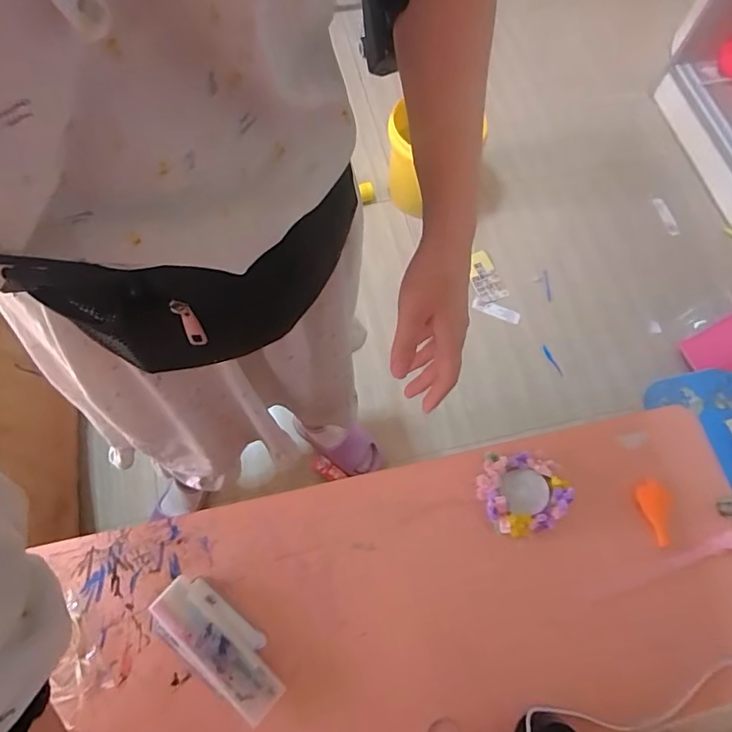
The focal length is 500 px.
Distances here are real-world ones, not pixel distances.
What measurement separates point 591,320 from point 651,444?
3.112 ft

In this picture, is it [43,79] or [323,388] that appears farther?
[323,388]

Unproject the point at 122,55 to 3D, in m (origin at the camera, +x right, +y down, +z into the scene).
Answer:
(-0.121, -0.154, 0.246)

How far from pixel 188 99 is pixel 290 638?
45.7 cm

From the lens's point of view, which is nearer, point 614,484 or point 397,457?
point 614,484

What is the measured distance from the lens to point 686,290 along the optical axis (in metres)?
1.505

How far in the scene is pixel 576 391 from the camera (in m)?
1.335

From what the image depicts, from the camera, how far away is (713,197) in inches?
62.10

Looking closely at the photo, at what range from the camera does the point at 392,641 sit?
1.539 feet

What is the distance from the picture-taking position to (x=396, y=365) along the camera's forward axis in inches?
15.74

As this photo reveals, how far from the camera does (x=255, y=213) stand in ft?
1.035

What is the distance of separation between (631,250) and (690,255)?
169 millimetres

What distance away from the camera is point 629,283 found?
4.929 ft

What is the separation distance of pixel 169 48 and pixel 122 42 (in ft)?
0.076

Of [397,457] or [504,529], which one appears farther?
[397,457]

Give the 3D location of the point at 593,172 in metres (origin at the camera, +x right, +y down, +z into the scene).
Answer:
(0.865, -0.733, 1.887)

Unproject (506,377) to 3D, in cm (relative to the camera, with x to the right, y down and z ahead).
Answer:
(37.7, 3.1, 133.8)

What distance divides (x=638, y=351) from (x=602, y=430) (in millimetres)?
954

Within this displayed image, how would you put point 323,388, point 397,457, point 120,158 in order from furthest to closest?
1. point 397,457
2. point 323,388
3. point 120,158

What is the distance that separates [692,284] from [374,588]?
149.7 centimetres

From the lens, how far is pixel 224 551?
1.616 feet

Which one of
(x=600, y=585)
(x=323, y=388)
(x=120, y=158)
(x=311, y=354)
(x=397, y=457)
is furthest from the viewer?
(x=397, y=457)

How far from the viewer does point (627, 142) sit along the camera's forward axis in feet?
6.088
